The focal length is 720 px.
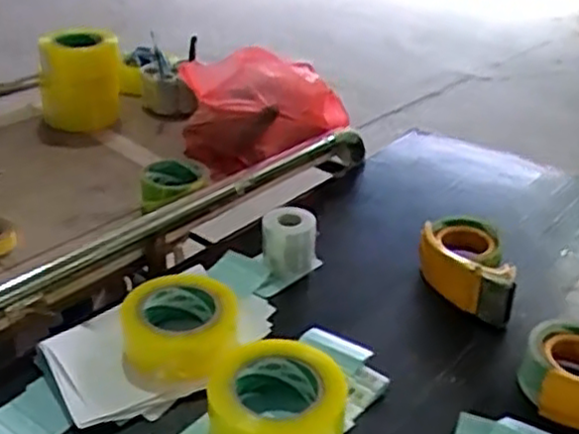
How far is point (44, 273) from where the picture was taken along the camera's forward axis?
0.782 m

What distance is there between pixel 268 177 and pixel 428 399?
0.435 meters

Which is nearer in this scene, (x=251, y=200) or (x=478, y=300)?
(x=478, y=300)

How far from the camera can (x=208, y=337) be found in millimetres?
756

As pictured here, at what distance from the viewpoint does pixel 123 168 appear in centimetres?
110.3

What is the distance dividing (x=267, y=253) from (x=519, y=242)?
350 millimetres

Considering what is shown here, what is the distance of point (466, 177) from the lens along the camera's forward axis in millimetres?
1151

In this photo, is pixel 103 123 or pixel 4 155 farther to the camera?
pixel 103 123

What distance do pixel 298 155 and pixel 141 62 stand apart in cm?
49.1

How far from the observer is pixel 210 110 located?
1134 millimetres

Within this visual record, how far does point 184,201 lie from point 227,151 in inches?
8.72

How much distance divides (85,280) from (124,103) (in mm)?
494

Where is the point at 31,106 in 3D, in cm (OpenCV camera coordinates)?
(-45.6, -19.6, 124.3)

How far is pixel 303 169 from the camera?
1.112 metres

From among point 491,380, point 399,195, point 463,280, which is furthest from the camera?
point 399,195

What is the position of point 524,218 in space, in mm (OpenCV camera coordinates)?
(340, 2, 1055)

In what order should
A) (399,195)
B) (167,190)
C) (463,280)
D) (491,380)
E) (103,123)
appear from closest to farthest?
(491,380)
(463,280)
(167,190)
(399,195)
(103,123)

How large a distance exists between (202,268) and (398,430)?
0.336 metres

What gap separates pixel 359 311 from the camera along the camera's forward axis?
2.847 feet

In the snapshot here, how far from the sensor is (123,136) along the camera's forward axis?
3.927 ft

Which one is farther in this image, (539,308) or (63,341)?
(539,308)

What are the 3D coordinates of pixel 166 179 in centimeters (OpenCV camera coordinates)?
(-17.6, -5.3, 101.5)

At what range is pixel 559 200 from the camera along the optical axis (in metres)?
1.110
